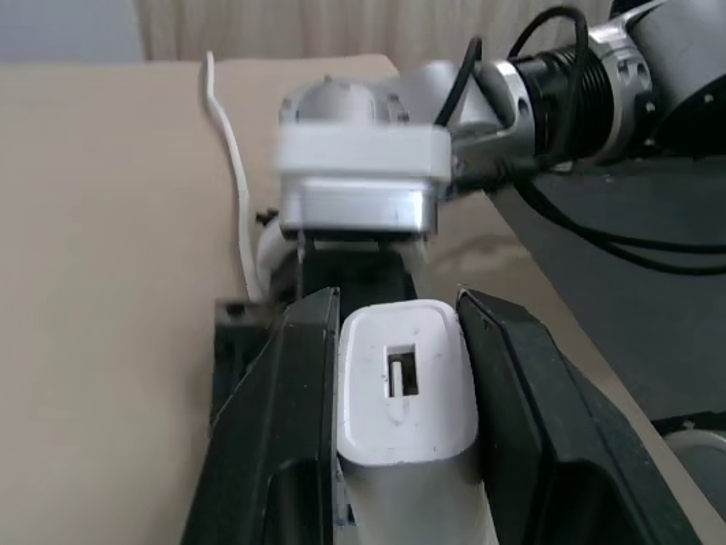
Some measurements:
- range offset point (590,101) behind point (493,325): 17.3 centimeters
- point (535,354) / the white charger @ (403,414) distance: 2.2 centimeters
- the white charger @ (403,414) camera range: 8.3 centimeters
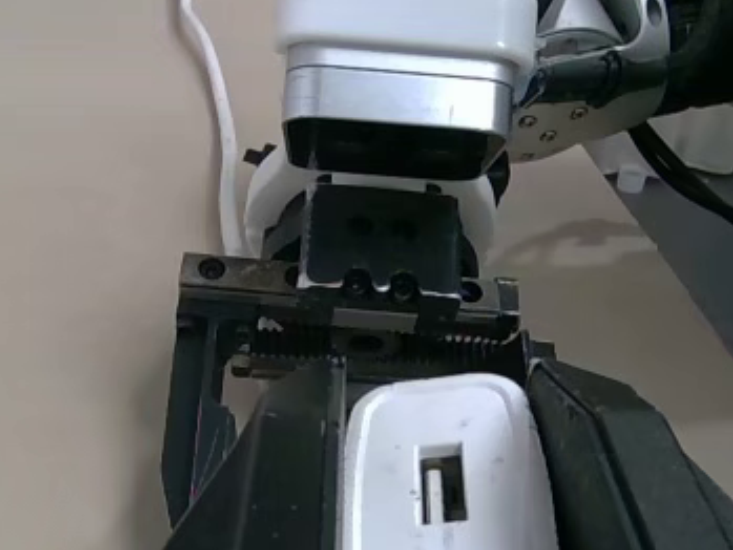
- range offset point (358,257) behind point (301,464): 11.3 centimeters
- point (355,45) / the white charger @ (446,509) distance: 9.1 centimeters
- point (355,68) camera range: 14.8 centimeters
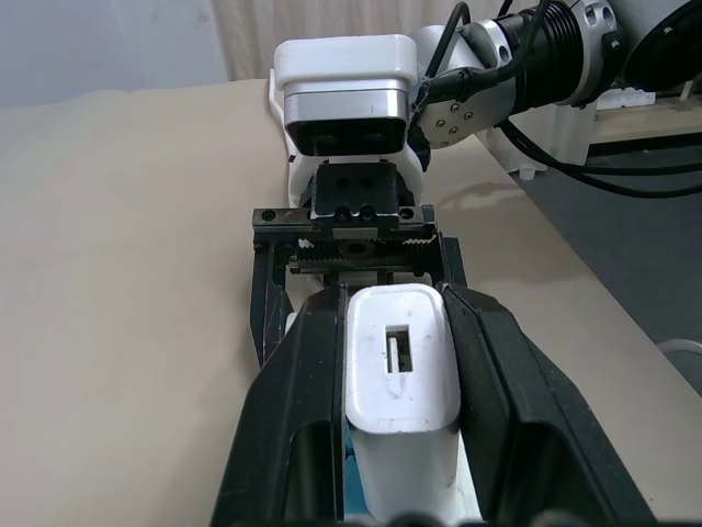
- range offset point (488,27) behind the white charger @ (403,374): 15.9 centimeters
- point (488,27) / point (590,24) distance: 5.4 centimeters
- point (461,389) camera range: 8.0 centimeters
